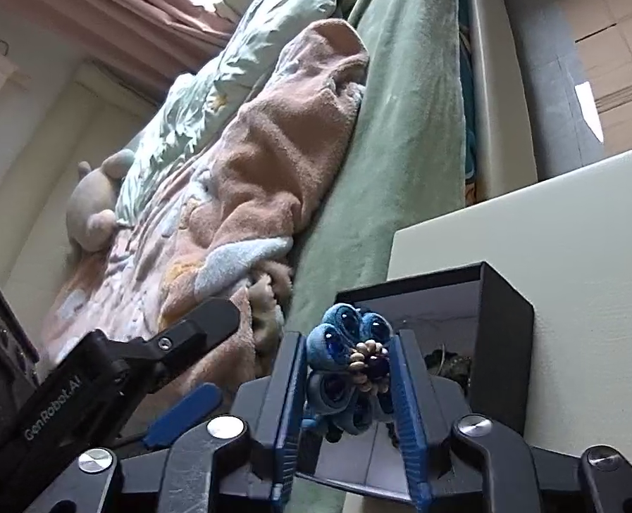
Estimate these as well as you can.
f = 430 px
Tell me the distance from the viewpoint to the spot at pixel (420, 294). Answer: Estimated at 24.1 cm.
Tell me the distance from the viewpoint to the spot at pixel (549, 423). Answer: Estimated at 18.2 cm.
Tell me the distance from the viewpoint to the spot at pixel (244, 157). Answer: Estimated at 51.0 cm.
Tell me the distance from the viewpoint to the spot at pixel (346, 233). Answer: Estimated at 40.3 cm.
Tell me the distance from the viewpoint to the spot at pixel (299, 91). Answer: Estimated at 52.1 cm.
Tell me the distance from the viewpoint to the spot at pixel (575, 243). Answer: Estimated at 21.5 cm.
